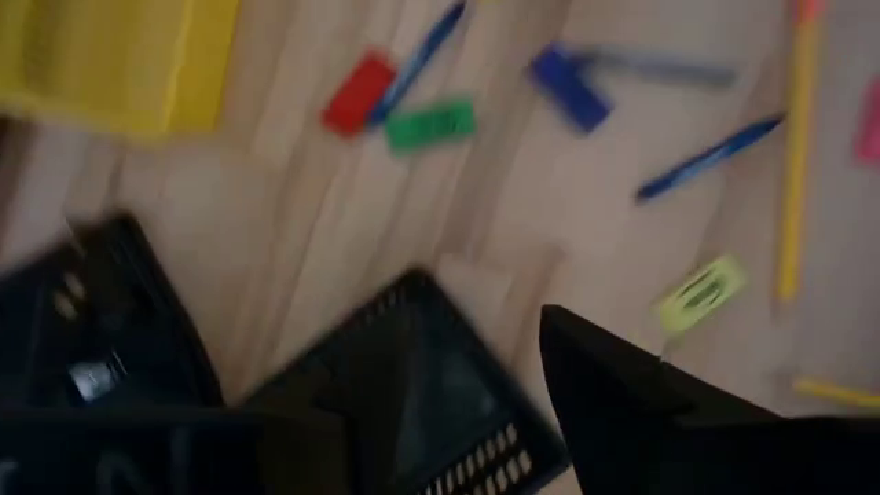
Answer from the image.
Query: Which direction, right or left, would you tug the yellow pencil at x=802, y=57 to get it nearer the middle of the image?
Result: Left.
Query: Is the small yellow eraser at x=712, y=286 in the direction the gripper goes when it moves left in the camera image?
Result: No.
